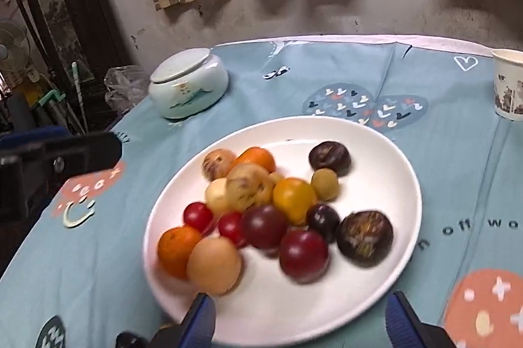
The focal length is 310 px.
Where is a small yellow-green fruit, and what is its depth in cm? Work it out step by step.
Pixel: (324, 183)
Edge pixels: (318, 169), (333, 200)
Span in the image = √((333 − 318)² + (200 − 169)²) = 34 px
True span ≈ 3.1 cm
Depth = focal length × true span / span in the image = 310 × 3.1 / 34 = 28.3 cm
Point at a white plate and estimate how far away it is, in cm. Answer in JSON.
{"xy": [373, 288], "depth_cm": 21.1}
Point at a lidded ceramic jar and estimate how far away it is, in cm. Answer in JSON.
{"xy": [187, 90], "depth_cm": 42.5}
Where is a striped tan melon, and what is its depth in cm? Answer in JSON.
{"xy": [248, 187], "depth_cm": 25.1}
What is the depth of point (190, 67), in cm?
41.7
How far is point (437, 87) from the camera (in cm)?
38.7
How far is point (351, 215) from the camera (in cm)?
24.2
